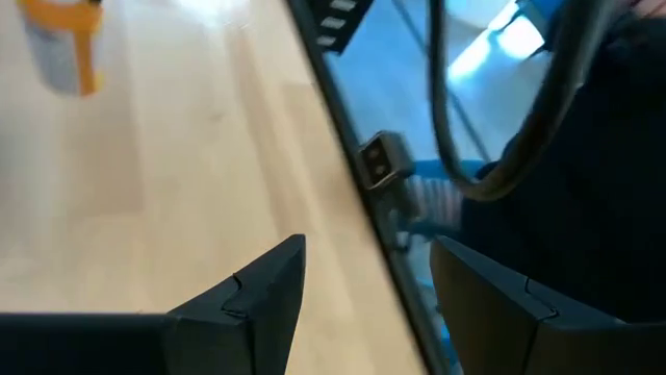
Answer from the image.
- Would a 20 cm advance of the TCP along its approach vector fall short of the orange bottle? Return JSON.
- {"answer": false}
- left/right + up/down from the gripper's centerline to the orange bottle
Report lengths in cm. Return JSON. Count right and down as positive.
- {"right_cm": -14.4, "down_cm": -7.8}
